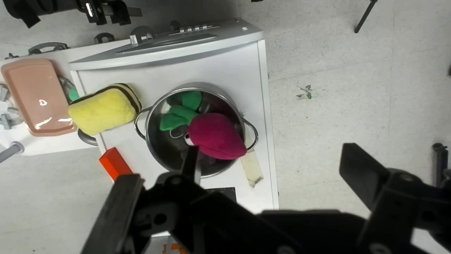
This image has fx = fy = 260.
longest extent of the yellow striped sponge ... 8.3 cm
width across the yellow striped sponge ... 4.8 cm
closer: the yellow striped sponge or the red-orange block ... the yellow striped sponge
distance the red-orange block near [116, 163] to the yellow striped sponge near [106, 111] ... 9.7 cm
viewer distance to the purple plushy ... 29.2 cm
